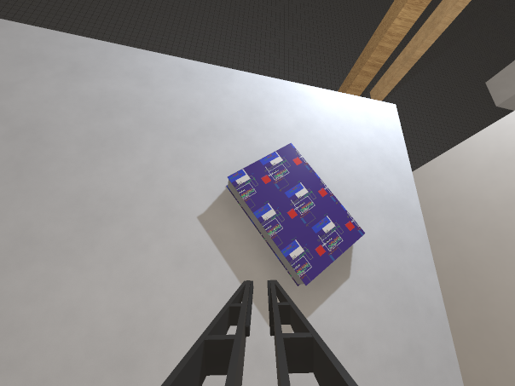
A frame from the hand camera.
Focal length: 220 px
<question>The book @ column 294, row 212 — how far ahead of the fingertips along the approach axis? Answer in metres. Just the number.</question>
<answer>0.180</answer>
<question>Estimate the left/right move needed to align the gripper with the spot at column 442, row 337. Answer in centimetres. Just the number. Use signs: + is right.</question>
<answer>+25.4</answer>
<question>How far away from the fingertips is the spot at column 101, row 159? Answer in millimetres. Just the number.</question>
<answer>302</answer>
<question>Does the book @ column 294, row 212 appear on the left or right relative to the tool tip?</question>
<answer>right</answer>
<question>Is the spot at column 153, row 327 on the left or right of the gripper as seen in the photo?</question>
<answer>left</answer>
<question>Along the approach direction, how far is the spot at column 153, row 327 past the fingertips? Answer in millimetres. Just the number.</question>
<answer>115</answer>
